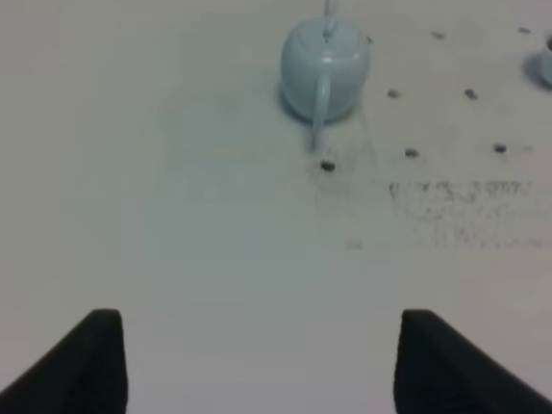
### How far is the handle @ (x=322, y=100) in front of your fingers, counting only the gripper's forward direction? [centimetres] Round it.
approximately 32 centimetres

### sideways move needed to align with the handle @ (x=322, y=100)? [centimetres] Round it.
right 5 centimetres

